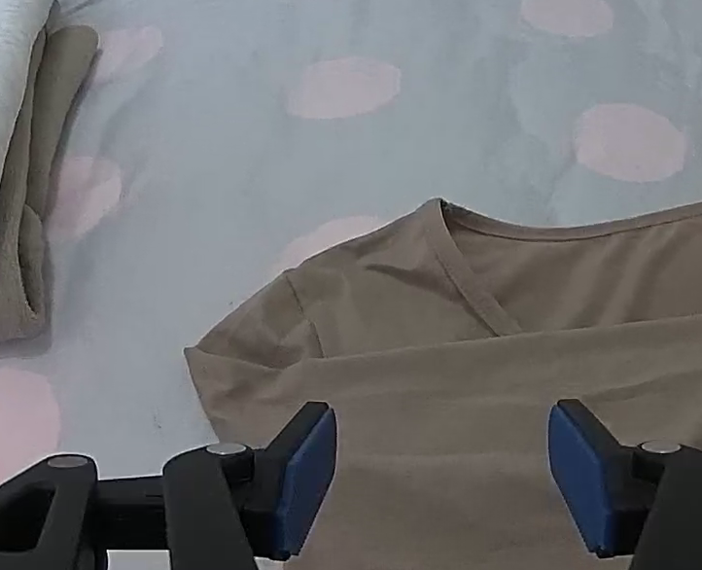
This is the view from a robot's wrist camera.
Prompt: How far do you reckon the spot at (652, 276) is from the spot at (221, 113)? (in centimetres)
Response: approx. 26.9 cm

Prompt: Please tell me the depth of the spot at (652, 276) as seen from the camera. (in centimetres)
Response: approx. 32.7 cm

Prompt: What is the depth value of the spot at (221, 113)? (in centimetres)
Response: approx. 43.4 cm

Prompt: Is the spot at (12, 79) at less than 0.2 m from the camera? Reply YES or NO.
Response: NO

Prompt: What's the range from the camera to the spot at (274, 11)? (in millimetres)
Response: approx. 508 mm

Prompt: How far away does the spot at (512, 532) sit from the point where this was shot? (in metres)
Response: approx. 0.247 m

